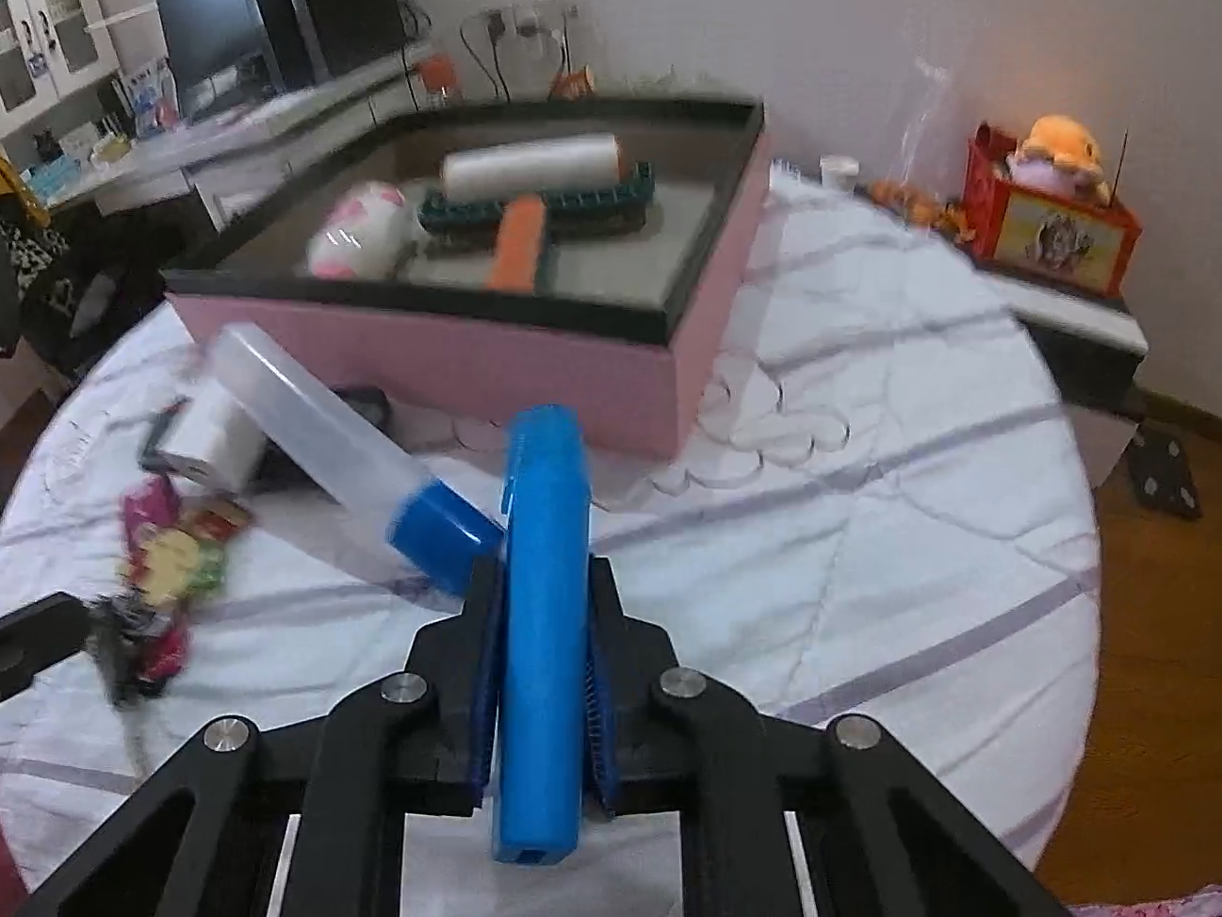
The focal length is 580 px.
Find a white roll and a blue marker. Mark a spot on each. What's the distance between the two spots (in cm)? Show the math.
White roll: at (581, 162), depth ≈ 28.7 cm
Blue marker: at (545, 502), depth ≈ 10.8 cm
Difference across the image ≈ 15.8 cm
Depth difference = 28.7 - 10.8 = 17.9 cm
Total distance = sqrt(difference across the image^2 + depth difference^2) = sqrt(15.8^2 + 17.9^2) = 23.9 cm
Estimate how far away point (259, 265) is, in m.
0.319
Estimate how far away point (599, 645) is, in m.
0.087
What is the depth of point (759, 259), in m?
0.260
